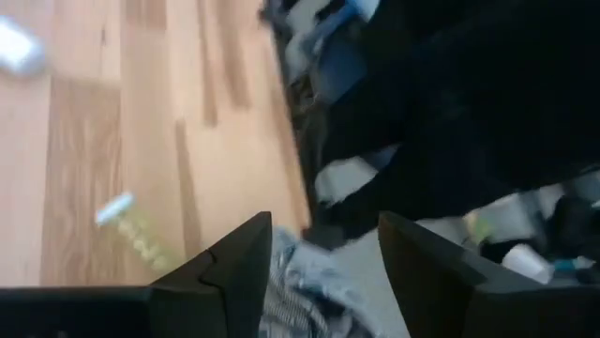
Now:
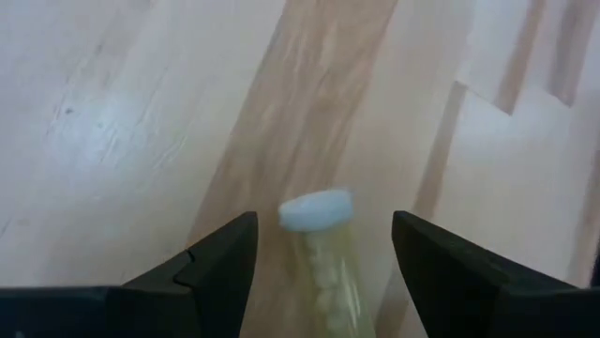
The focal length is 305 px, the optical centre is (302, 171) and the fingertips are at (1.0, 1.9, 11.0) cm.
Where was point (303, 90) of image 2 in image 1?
[82, 158]
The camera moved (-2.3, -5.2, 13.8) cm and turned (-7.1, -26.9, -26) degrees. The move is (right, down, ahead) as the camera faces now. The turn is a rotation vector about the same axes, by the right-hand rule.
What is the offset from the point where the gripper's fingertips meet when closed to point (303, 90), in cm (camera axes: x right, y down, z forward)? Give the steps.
Match in image 1: (82, 158)
Lens distortion: small, but there's too little parallax to triangulate reliably
Estimated depth ≈ 12.9 cm
Right of the camera = (x − centre x) × depth / focal length = (303 − 302) × 12.9 / 305 = 0.0 cm
Down from the camera = (y − centre y) × depth / focal length = (90 − 171) × 12.9 / 305 = -3.4 cm
From the fingertips = (right, down, depth) − fingertips = (0.0, -3.4, 12.9) − (1.0, 1.9, 11.0) = (-1.0, -5.3, 1.9) cm
Would the fingertips close on that exact spot? no
